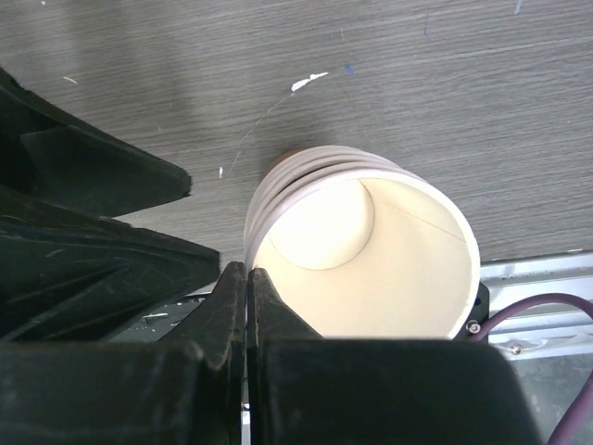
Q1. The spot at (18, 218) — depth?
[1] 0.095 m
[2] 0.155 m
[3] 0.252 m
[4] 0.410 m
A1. 1

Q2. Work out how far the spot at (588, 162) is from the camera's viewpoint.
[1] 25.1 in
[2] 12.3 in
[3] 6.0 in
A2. 2

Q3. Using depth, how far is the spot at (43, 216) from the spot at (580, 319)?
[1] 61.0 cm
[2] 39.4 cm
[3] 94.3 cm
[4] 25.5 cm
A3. 2

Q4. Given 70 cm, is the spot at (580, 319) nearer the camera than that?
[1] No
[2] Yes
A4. 2

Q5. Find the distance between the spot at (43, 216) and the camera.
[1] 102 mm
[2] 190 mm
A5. 1

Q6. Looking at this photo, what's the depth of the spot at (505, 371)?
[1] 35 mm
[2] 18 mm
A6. 1

